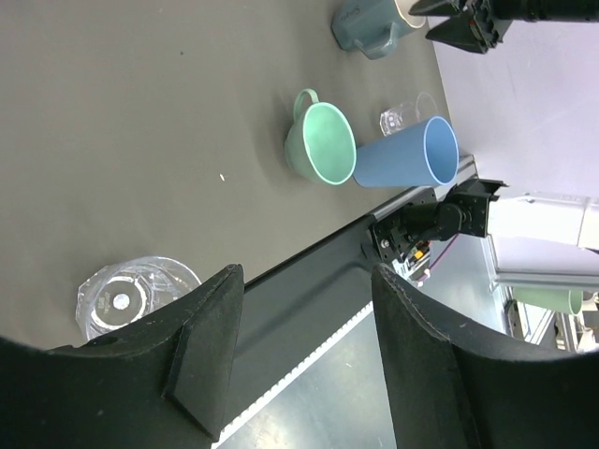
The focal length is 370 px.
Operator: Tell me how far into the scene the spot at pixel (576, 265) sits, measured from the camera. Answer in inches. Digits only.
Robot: 29.4
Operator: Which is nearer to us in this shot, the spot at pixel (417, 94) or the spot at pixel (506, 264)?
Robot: spot at pixel (417, 94)
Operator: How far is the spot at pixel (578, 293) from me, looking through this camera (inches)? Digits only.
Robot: 33.2
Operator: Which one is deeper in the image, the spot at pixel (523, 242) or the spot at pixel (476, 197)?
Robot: spot at pixel (523, 242)
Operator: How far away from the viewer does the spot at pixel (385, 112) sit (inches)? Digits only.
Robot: 23.4
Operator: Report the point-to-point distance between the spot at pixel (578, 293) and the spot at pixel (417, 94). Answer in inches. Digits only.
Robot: 24.1
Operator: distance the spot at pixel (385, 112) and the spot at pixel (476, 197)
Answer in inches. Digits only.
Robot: 8.1
